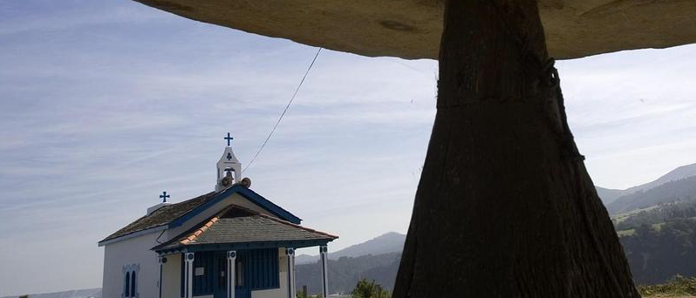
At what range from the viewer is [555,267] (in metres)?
2.64

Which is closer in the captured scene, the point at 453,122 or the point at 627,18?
the point at 453,122

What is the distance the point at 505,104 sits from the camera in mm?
2982

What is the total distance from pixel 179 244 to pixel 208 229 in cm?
150

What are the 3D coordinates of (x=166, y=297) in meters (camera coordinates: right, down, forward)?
(-5.07, 4.20, 17.41)

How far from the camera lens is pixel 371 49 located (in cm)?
484

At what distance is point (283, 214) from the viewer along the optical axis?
67.6 ft

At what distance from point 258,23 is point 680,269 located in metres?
76.8

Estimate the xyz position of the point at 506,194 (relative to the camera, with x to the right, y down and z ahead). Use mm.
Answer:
(785, 227, 2775)

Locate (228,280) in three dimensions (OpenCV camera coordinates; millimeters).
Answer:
(-3304, 3719, 17179)

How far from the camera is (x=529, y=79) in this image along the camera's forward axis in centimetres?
306

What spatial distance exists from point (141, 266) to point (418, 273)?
18.4 metres

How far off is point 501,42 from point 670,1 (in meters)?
1.52

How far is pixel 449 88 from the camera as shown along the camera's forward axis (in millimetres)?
3217

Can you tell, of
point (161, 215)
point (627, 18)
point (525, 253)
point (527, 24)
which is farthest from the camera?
point (161, 215)

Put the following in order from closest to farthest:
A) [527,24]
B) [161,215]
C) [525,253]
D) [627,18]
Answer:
[525,253], [527,24], [627,18], [161,215]

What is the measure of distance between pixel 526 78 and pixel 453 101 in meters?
0.42

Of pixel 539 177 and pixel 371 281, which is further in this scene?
pixel 371 281

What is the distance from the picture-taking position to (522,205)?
274 cm

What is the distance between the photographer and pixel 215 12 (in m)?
3.88

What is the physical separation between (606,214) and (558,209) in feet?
1.41

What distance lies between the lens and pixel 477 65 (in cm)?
311

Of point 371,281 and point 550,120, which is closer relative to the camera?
point 550,120
